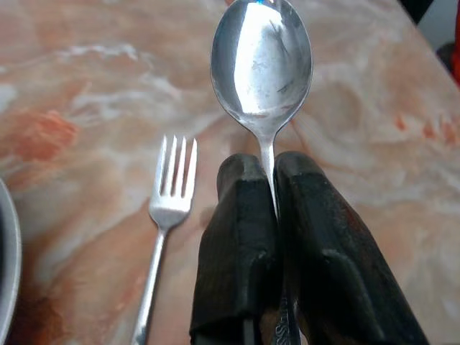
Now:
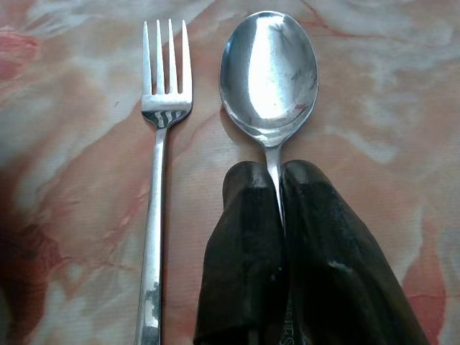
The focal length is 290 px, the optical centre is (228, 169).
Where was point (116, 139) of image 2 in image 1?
[125, 229]
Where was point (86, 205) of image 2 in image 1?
[91, 286]
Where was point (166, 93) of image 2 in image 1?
[171, 195]
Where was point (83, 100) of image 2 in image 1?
[103, 190]
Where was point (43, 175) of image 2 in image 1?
[60, 253]
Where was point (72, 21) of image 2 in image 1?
[107, 114]
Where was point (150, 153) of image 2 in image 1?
[151, 246]
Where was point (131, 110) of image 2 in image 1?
[140, 205]
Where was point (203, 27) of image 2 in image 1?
[210, 139]
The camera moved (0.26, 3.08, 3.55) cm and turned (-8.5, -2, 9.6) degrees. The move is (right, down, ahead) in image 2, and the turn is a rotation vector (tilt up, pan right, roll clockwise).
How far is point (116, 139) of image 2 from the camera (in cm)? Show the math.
Match in image 1: (125, 229)
Lens distortion: small
Corrected for the turn = (125, 229) rotated by (8.5, 2, -9.6) degrees = (146, 200)
Disparity in y = 200 - 139 = 61 px
Pixels from centre = 200 - 169 = 31 px
Depth = (focal length × move down - pixels from centre × move ahead) / disparity = (290 × 3.08 - 31 × 3.55) / 61 = (893.2 - 110.05) / 61 = 783.15 / 61 = 12.8 cm
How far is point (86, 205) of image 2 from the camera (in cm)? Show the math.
Match in image 1: (91, 286)
Lens distortion: small
Corrected for the turn = (91, 286) rotated by (8.5, 2, -9.6) degrees = (126, 256)
Disparity in y = 256 - 205 = 51 px
Pixels from centre = 256 - 169 = 87 px
Depth = (focal length × move down - pixels from centre × move ahead) / disparity = (290 × 3.08 - 87 × 3.55) / 51 = (893.2 - 308.85) / 51 = 584.35 / 51 = 11.5 cm
